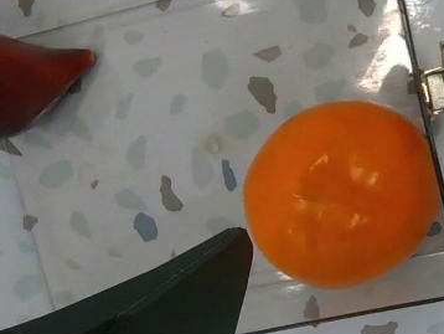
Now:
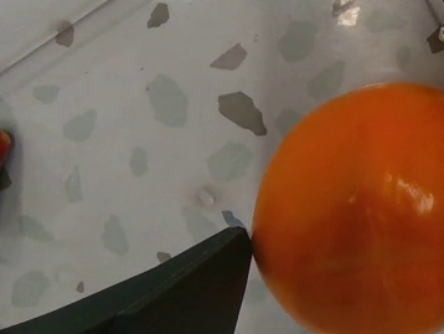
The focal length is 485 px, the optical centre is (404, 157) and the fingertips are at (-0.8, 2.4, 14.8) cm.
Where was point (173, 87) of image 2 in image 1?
[222, 60]
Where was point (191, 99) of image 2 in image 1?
[231, 73]
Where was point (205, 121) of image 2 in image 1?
[235, 90]
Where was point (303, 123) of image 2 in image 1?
[302, 113]
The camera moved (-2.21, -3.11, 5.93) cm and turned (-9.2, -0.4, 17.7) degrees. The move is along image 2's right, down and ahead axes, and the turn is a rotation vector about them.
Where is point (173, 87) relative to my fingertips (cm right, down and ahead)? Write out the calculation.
In image 1: (222, 60)
Lens distortion: small
Without the rotation = (222, 60) rotated by (9.2, 0.4, -17.7) degrees = (186, 40)
Shift in y = 40 - 87 = -47 px
Pixels from centre = 40 - 157 = -117 px
Depth = (focal length × move down - pixels from centre × move ahead) / shift = (485 × (-3.11) - (-117) × 5.93) / (-47) = (-1508.35 - (-693.81)) / (-47) = -814.54 / (-47) = 17.3 cm
Right of the camera = (x - centre x) × depth / focal length = (173 - 404) × 17.3 / 485 = -8.2 cm
Down from the camera = (y - centre y) × depth / focal length = (87 - 157) × 17.3 / 485 = -2.5 cm
Offset = (right, down, depth) - fingertips = (-8.2, -2.5, 17.3) - (-0.8, 2.4, 14.8) = (-7.4, -4.9, 2.5) cm
Between the fingers? no
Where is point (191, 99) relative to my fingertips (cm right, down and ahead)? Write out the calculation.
In image 1: (231, 73)
Lens distortion: small
Without the rotation = (231, 73) rotated by (9.2, 0.4, -17.7) degrees = (199, 50)
Shift in y = 50 - 99 = -49 px
Pixels from centre = 50 - 157 = -107 px
Depth = (focal length × move down - pixels from centre × move ahead) / shift = (485 × (-3.11) - (-107) × 5.93) / (-49) = (-1508.35 - (-634.51)) / (-49) = -873.84 / (-49) = 17.8 cm
Right of the camera = (x - centre x) × depth / focal length = (191 - 404) × 17.8 / 485 = -7.8 cm
Down from the camera = (y - centre y) × depth / focal length = (99 - 157) × 17.8 / 485 = -2.1 cm
Offset = (right, down, depth) - fingertips = (-7.8, -2.1, 17.8) - (-0.8, 2.4, 14.8) = (-7.0, -4.5, 3.0) cm
Between the fingers? no
